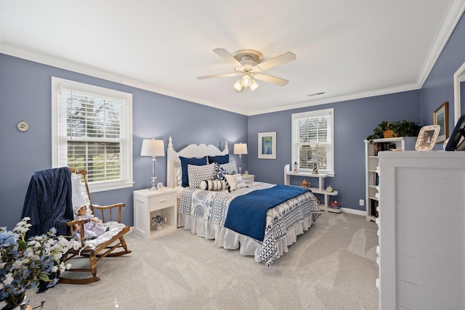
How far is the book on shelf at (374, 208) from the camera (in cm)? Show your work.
Edges: (375, 199), (374, 217)
True span: about 32.7 cm
Apparent span = sqrt((375 - 374)^2 + (217 - 199)^2) = 18 px
Focal length: about 200 px
Distance from the camera = focal length * true span / apparent span = 200 * 32.7 / 18 = 363.3 cm
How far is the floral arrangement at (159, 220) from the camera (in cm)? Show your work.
Edges: (151, 220), (166, 220)
True span: about 24.8 cm
Apparent span = 166 - 151 = 15 px
Distance from the camera = focal length * true span / apparent span = 200 * 24.8 / 15 = 330.7 cm
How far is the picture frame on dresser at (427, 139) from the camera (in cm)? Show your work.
Edges: (431, 125), (423, 151)
True span: about 17.1 cm
Apparent span = sqrt((431 - 423)^2 + (151 - 125)^2) = 27 px
Distance from the camera = focal length * true span / apparent span = 200 * 17.1 / 27 = 126.7 cm
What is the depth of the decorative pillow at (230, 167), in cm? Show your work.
Edges: (220, 166), (235, 160)
True span: about 34.1 cm
Apparent span = sqrt((235 - 220)^2 + (166 - 160)^2) = 16 px
Distance from the camera = focal length * true span / apparent span = 200 * 34.1 / 16 = 426.2 cm
